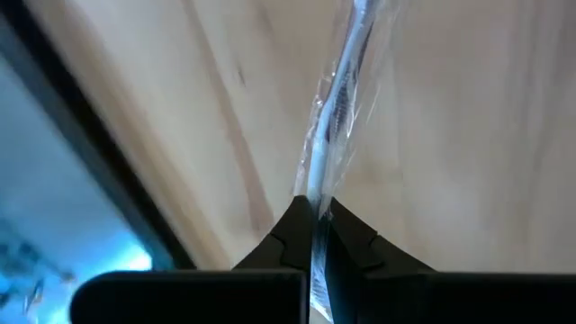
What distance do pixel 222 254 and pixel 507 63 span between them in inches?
8.81

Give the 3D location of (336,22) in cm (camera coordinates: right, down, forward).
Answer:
(2.0, -6.1, 12.4)

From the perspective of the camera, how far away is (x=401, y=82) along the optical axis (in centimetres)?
13.2

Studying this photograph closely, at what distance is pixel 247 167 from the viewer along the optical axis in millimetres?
182

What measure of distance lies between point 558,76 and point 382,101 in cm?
6.9

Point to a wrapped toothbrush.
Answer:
[337, 117]

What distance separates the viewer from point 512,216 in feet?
0.525

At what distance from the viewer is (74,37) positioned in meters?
0.155

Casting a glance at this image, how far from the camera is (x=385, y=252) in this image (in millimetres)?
65

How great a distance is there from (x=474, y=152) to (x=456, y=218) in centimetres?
4.5

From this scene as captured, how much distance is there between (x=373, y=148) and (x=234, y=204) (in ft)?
0.340

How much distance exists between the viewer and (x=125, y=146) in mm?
194

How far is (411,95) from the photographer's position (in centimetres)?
13.5

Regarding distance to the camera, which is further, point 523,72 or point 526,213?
point 526,213

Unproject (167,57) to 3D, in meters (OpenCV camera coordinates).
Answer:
(-0.063, -0.056, 0.150)

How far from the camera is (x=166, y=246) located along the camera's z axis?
0.236 metres

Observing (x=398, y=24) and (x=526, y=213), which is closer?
(x=398, y=24)

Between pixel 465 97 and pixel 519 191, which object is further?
pixel 519 191
